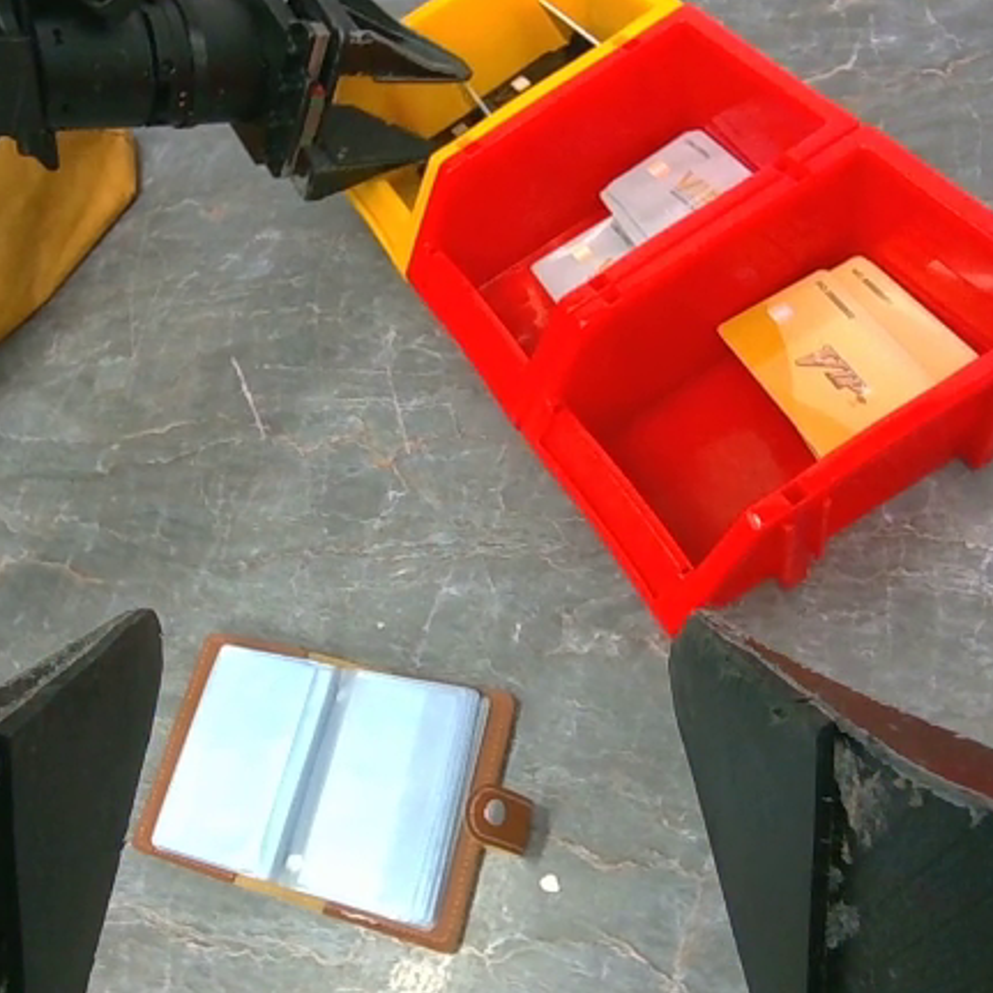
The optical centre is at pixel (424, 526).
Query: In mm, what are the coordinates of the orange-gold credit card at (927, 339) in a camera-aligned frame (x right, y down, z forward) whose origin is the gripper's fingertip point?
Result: (206, -93, 214)
